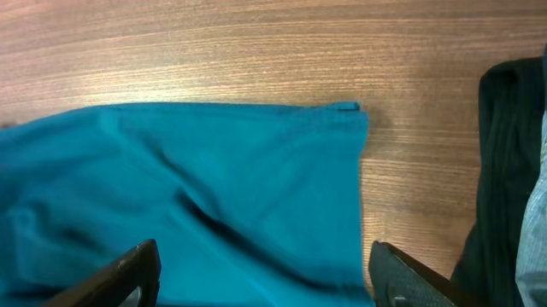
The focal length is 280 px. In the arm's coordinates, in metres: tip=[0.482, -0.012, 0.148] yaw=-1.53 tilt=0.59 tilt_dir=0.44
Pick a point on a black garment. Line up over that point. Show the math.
Black garment: pixel (511, 90)
Going straight down, the gripper lands at: (315, 210)
Gap right in the picture: about 0.140 m
Gap up in the picture: about 0.090 m
Picture right, in the arm's axes = (cos(yaw), sin(yaw)) = (cos(-1.53), sin(-1.53)) = (0.041, -0.999)
Picture up, in the arm's axes = (-sin(yaw), cos(yaw)) = (0.999, 0.041)
Move = gap right * picture right + gap up * picture up = 0.140 * (0.041, -0.999) + 0.090 * (0.999, 0.041) = (0.096, -0.136) m
New position = tip + move = (0.482, -0.012) + (0.096, -0.136) = (0.578, -0.148) m
Distance to move = sqrt(0.096^2 + (-0.136)^2) = 0.166 m
Already lined up (within 0.02 m)? 0.166 >= 0.02, so no
